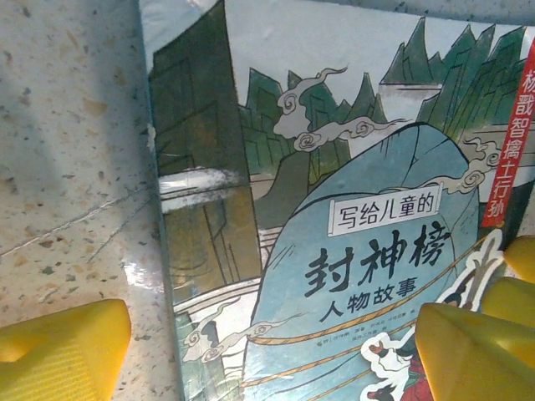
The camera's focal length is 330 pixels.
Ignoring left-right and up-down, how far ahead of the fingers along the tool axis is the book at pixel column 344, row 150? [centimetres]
3.7 cm.
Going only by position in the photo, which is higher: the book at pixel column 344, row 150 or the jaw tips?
The book at pixel column 344, row 150.
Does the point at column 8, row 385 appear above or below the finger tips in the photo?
Below.
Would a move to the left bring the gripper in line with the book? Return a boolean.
False
